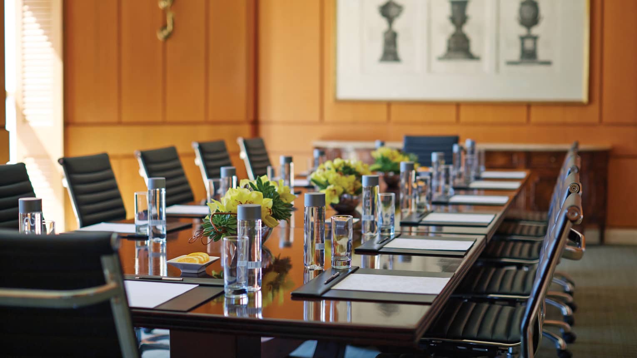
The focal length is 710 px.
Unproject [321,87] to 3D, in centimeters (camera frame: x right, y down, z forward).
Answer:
(4, -104, 803)

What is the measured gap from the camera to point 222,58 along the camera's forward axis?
7555mm

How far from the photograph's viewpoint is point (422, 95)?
7719 millimetres

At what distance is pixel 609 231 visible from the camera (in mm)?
7359

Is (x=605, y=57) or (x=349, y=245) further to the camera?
(x=605, y=57)

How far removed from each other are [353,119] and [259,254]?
6.06m

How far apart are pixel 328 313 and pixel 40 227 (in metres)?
1.27

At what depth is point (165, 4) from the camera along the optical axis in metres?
6.84

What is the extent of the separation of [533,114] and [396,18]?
1813 mm

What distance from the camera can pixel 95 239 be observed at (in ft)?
4.65

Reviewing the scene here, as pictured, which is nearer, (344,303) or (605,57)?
(344,303)

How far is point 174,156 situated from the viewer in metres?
4.68

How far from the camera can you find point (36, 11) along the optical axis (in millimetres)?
5832

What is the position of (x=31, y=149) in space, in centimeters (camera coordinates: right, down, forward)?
(-238, -24, 584)

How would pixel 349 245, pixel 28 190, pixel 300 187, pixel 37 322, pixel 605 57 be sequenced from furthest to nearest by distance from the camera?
1. pixel 605 57
2. pixel 300 187
3. pixel 28 190
4. pixel 349 245
5. pixel 37 322

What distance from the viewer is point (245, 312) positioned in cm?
178

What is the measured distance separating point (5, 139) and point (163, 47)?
2633 mm

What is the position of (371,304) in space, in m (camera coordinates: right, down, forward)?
(0.14, 0.33, 1.85)

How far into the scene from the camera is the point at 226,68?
7605 millimetres

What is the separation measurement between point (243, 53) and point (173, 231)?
4.96 m

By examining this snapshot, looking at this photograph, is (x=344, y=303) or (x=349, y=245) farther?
(x=349, y=245)

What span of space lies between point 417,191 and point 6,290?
8.68ft

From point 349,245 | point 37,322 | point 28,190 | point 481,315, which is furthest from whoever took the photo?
point 28,190
